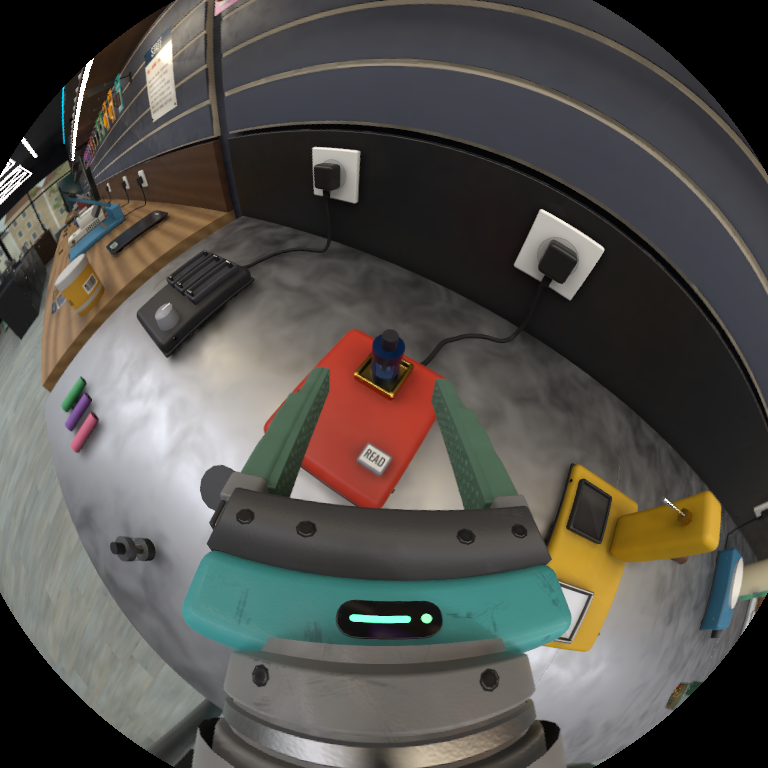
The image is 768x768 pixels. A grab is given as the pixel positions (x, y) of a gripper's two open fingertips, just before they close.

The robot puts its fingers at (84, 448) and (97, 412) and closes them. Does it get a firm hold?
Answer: No

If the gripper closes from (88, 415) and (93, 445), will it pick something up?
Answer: Yes

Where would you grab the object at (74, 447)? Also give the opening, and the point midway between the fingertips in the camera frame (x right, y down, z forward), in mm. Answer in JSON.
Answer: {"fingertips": [[74, 455], [101, 410]], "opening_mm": 87, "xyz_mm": [-411, 69, 190]}

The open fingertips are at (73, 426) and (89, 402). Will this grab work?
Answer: No

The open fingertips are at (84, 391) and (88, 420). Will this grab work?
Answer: Yes

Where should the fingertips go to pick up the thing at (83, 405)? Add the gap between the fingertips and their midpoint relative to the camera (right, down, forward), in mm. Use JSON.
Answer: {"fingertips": [[68, 435], [95, 393]], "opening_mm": 88, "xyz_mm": [-450, 45, 199]}

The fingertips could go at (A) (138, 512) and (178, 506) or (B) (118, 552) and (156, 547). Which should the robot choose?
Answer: B

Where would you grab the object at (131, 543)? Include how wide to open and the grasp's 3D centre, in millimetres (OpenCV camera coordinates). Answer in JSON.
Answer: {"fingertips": [[132, 526], [140, 571]], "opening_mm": 46, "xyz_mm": [-240, 160, 135]}

